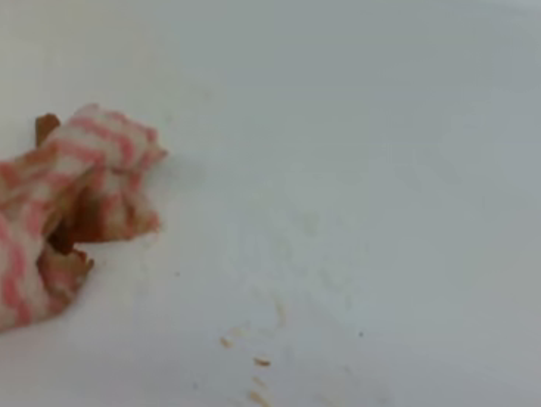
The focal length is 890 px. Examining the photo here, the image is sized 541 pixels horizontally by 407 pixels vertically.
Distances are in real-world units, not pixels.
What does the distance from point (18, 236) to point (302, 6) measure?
0.981ft

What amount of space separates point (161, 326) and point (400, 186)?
0.490 ft

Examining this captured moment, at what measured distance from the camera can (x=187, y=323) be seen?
1.099 ft

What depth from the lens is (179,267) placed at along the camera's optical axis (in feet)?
1.17

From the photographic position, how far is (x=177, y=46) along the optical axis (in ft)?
1.62

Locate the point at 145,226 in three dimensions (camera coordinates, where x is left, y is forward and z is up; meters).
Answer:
(0.051, 0.367, -0.009)

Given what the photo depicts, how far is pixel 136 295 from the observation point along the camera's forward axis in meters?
0.34

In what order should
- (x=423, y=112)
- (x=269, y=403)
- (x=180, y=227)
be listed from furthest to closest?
(x=423, y=112), (x=180, y=227), (x=269, y=403)

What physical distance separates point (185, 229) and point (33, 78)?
0.420ft

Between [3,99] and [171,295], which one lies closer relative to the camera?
[171,295]

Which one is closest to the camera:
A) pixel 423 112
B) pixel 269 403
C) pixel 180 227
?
pixel 269 403

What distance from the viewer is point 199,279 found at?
354mm

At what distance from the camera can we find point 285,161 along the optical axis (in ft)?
1.40

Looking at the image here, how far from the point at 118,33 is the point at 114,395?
24.8 centimetres

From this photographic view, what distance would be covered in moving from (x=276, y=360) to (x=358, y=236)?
8.5 centimetres

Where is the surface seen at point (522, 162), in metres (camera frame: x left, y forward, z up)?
(-0.128, 0.461, 0.021)

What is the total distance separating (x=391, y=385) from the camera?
1.079ft

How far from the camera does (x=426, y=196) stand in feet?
1.39

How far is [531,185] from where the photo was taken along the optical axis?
0.45 metres

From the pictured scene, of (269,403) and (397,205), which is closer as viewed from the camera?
(269,403)

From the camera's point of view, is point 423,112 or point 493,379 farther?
point 423,112

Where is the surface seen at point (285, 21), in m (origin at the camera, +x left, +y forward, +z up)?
(-0.009, 0.536, 0.109)

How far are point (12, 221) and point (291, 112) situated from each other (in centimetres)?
18.5
